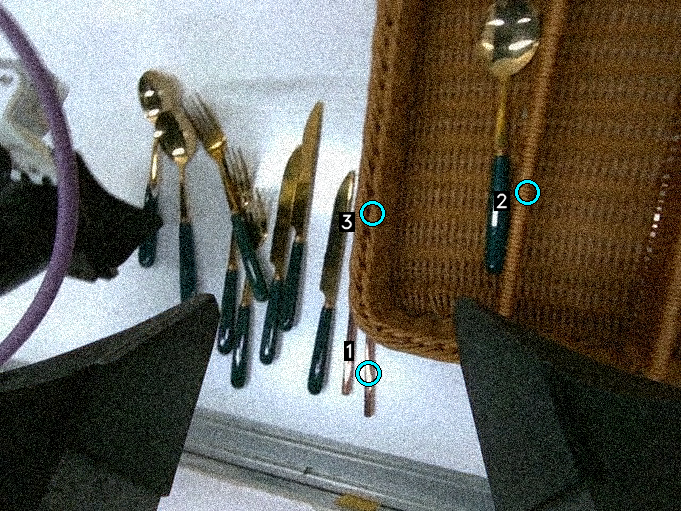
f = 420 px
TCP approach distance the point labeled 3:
4.6 inches.
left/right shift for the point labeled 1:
0.8 inches to the right.
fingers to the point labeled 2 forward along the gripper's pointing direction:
4.1 inches.
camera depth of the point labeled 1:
13.9 inches.
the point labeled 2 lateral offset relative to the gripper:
4.3 inches to the right.
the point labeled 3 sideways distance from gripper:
0.8 inches to the right.
